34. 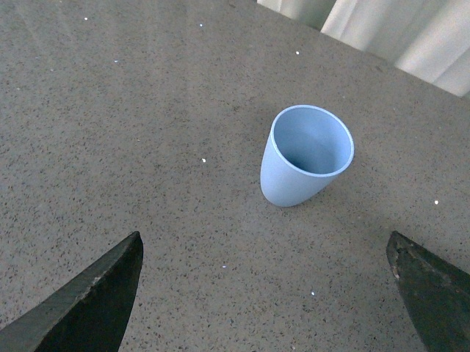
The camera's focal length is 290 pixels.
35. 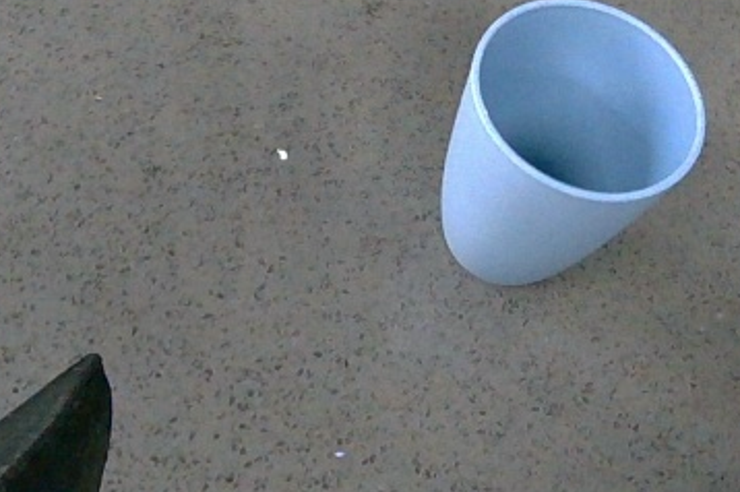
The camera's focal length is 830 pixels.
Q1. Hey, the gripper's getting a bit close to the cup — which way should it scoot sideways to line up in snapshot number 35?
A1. Right.

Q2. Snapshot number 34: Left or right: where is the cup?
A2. Right.

